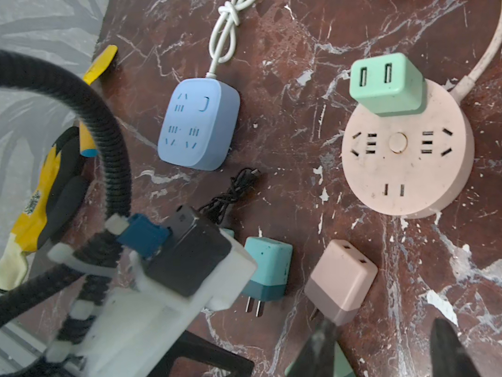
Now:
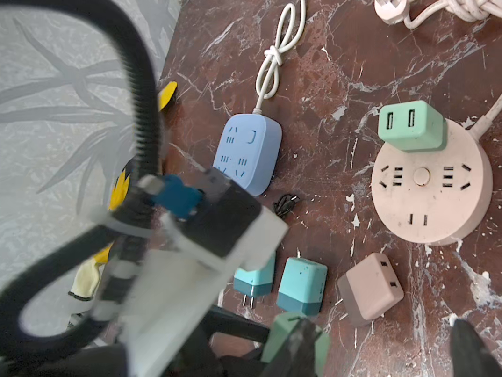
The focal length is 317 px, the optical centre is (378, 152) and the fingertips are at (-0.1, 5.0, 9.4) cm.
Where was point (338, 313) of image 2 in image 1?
[304, 295]
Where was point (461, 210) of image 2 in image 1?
[441, 178]
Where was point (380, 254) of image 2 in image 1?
[349, 237]
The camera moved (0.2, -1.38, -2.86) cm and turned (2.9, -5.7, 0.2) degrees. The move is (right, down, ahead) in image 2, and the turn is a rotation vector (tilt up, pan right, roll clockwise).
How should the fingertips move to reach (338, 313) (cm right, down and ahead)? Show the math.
In image 1: (304, 295)
Lens distortion: small
Corrected for the turn = (304, 295) rotated by (-2.9, 5.7, -0.2) degrees = (336, 312)
Shift in x = 336 - 338 = -2 px, too small to triangulate
Estimated depth ~ 30.7 cm
Right of the camera ~ -3.8 cm
Down from the camera ~ 14.6 cm
From the fingertips = (right, down, depth) - fingertips = (-3.8, 14.6, 30.7) - (-0.1, 5.0, 9.4) = (-3.7, 9.6, 21.3) cm
Between the fingers? no
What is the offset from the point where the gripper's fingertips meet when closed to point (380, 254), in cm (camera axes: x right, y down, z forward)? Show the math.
In image 1: (349, 237)
Lens distortion: small
Corrected for the turn = (349, 237) rotated by (-2.9, 5.7, -0.2) degrees = (381, 254)
Shift in x = 381 - 380 = 1 px, too small to triangulate
Estimated depth ~ 28.5 cm
Right of the camera ~ 0.2 cm
Down from the camera ~ 8.6 cm
From the fingertips = (right, down, depth) - fingertips = (0.2, 8.6, 28.5) - (-0.1, 5.0, 9.4) = (0.3, 3.6, 19.1) cm
Between the fingers? no
